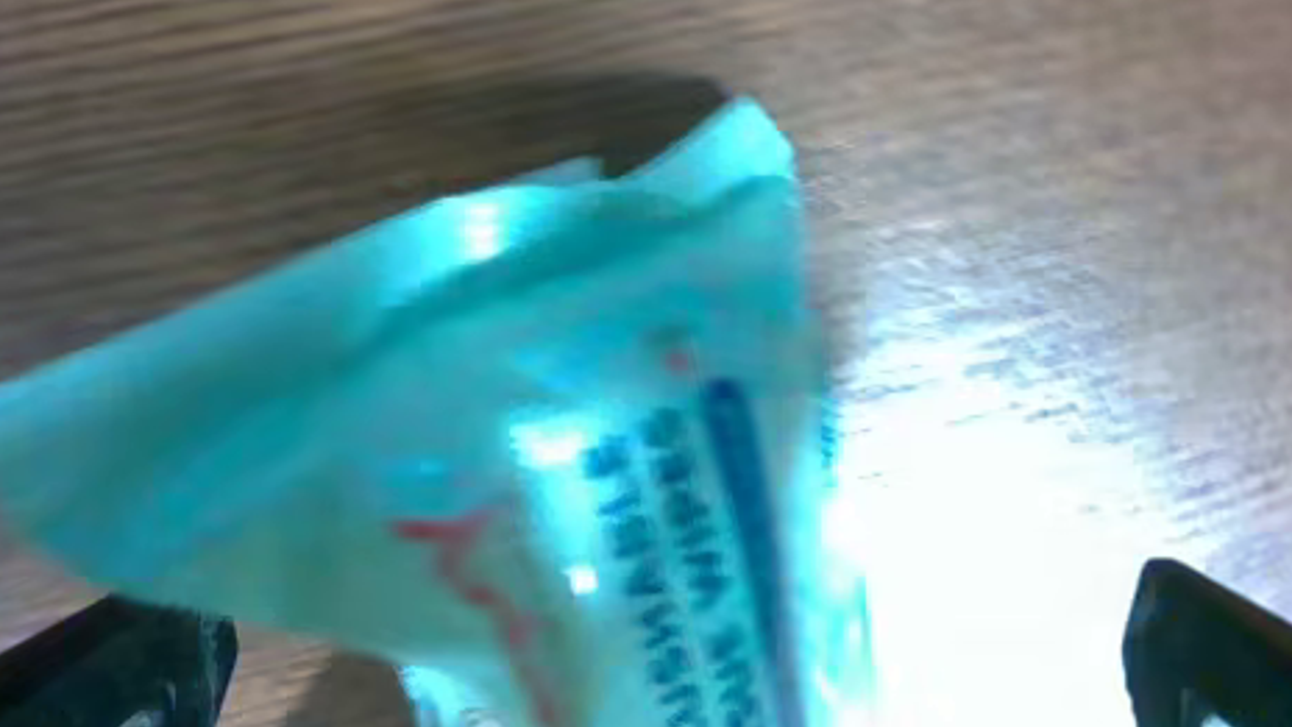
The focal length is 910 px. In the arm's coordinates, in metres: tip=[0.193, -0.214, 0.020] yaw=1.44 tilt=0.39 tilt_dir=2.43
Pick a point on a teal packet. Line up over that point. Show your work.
Teal packet: at (455, 455)
Spot straight below the gripper: (677, 605)
Error right in the image ≈ -0.021 m
Error up in the image ≈ 0.024 m
Image right, in the arm's axes = (cos(yaw), sin(yaw)) = (cos(1.44), sin(1.44)) = (0.130, 0.991)
Image up, in the arm's axes = (-sin(yaw), cos(yaw)) = (-0.991, 0.130)
Move = error right * image right + error up * image up = -0.021 * (0.130, 0.991) + 0.024 * (-0.991, 0.130) = (-0.027, -0.018) m
New position = tip + move = (0.193, -0.214) + (-0.027, -0.018) = (0.166, -0.232) m
Distance to move = sqrt((-0.027)^2 + (-0.018)^2) = 0.032 m
Lined up before the move (within 0.02 m)? 0.032 >= 0.02, so no
